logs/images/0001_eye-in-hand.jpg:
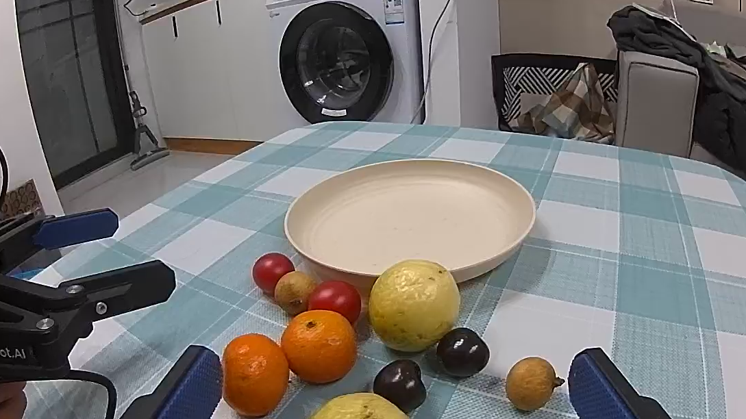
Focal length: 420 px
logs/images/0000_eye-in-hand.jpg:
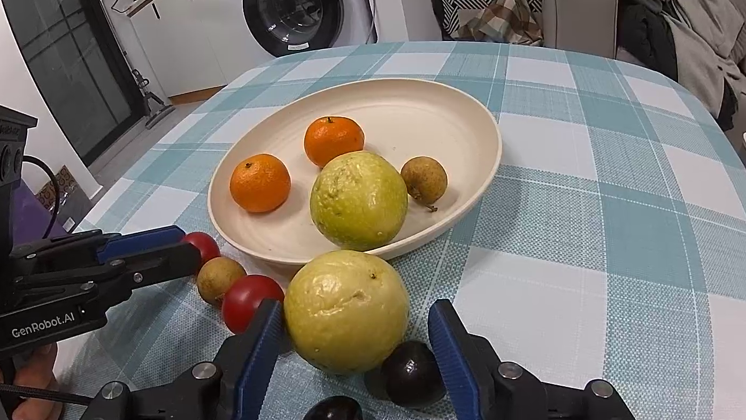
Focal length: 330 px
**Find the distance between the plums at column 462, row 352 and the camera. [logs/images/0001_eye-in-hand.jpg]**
Close to 8.3 inches.

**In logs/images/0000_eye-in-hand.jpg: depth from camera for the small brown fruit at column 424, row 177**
I'd estimate 7.1 inches.

